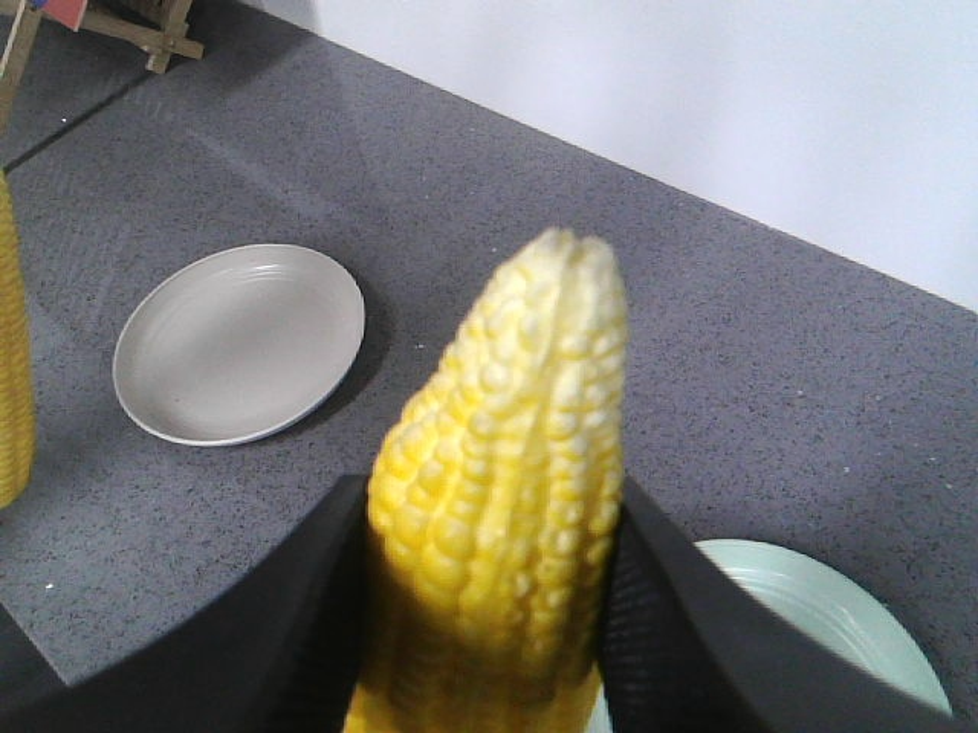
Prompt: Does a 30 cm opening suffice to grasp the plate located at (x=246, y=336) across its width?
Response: yes

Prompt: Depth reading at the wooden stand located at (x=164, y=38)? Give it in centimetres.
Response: ~92.6 cm

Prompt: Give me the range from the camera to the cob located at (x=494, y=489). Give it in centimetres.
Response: ~9.9 cm

